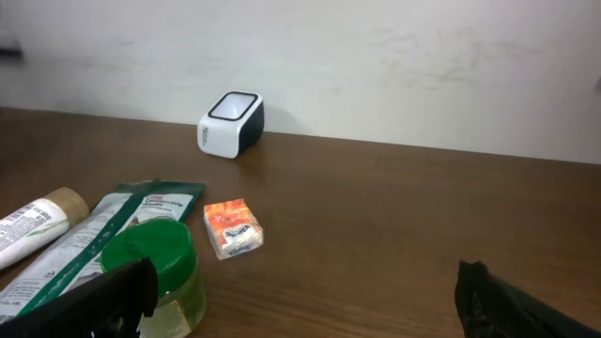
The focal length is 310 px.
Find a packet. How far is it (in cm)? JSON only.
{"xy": [235, 229], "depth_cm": 33.7}
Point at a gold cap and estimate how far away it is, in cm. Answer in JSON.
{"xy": [63, 196], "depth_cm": 35.8}
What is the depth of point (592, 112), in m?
0.50
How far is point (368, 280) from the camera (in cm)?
31.0
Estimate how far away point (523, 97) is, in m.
0.52
